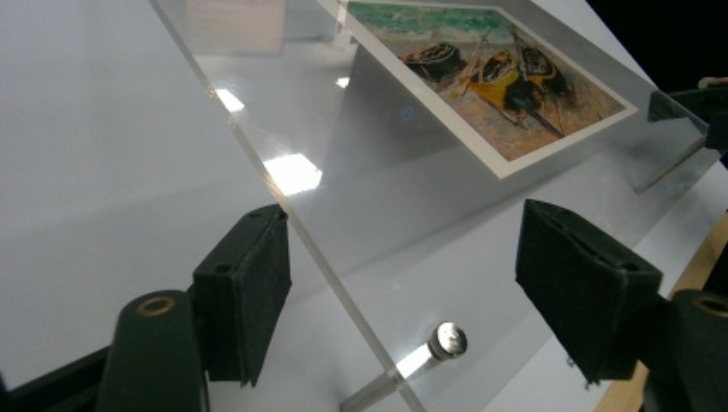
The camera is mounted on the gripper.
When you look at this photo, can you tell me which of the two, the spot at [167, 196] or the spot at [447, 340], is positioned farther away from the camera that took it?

The spot at [167, 196]

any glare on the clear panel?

Yes, there are bright white reflections on it, mostly near its left edge.

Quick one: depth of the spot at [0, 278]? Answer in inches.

Approx. 4.1 inches

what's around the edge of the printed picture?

It has a plain off-white border.

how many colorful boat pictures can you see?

There is one, near the top of the photo.

